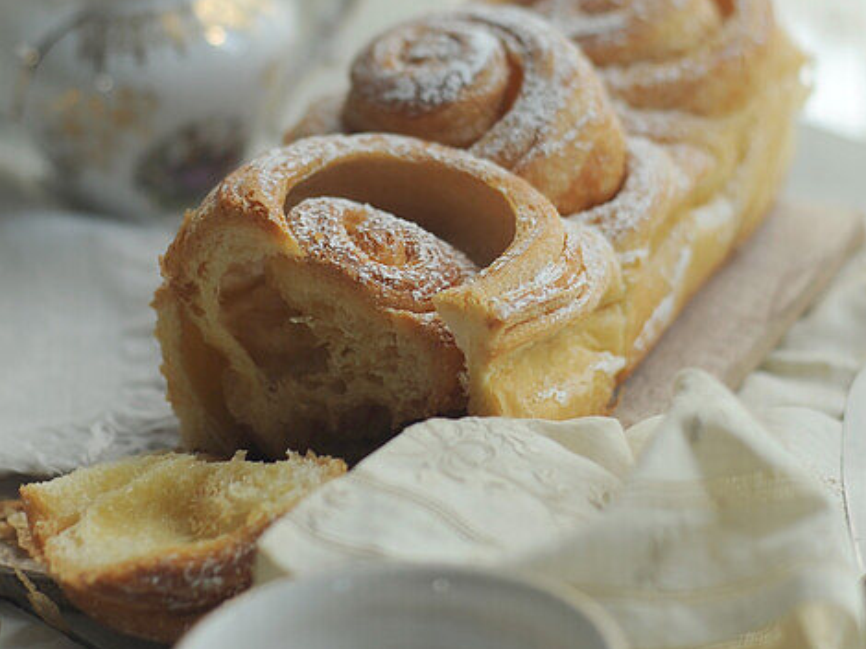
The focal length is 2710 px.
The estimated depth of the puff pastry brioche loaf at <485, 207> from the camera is 72.2 centimetres.
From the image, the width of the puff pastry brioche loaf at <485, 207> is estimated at 11.8 centimetres.
